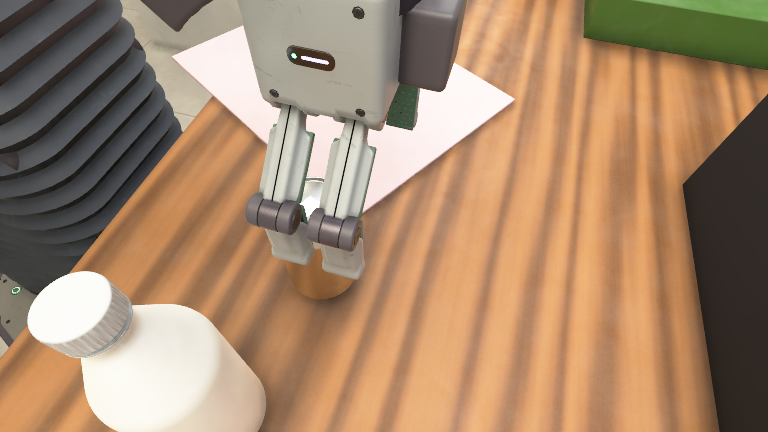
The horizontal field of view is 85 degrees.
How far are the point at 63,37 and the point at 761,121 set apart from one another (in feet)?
2.505

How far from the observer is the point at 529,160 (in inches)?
20.67

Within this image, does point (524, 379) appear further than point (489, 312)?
No

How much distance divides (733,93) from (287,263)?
0.670 m

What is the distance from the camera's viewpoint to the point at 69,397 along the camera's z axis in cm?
35.7

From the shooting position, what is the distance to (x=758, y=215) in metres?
0.369

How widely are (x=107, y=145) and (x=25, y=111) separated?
0.417 ft

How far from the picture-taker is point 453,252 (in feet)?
1.466

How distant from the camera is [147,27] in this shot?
1.881 meters

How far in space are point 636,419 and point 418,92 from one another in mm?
326

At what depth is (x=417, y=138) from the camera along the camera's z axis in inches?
21.03

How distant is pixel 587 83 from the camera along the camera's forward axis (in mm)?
615

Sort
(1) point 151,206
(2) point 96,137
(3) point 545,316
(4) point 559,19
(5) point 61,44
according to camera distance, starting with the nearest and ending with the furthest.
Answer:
(3) point 545,316 < (1) point 151,206 < (5) point 61,44 < (2) point 96,137 < (4) point 559,19

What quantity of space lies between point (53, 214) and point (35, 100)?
0.563 ft

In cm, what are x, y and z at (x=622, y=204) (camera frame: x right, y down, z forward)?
(27.5, -1.3, 48.9)

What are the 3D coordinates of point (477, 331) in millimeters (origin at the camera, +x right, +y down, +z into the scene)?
(88, 108, 398)

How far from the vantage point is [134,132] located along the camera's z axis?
2.140 ft

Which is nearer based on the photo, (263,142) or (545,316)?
(545,316)

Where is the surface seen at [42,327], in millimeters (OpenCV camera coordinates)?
(-136, 44, 168)

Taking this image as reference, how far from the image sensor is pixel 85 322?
0.557 feet

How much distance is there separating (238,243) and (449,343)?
9.38 inches

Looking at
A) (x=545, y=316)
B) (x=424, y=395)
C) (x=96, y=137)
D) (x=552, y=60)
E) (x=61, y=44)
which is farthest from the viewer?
(x=552, y=60)

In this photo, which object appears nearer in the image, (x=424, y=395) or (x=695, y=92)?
(x=424, y=395)
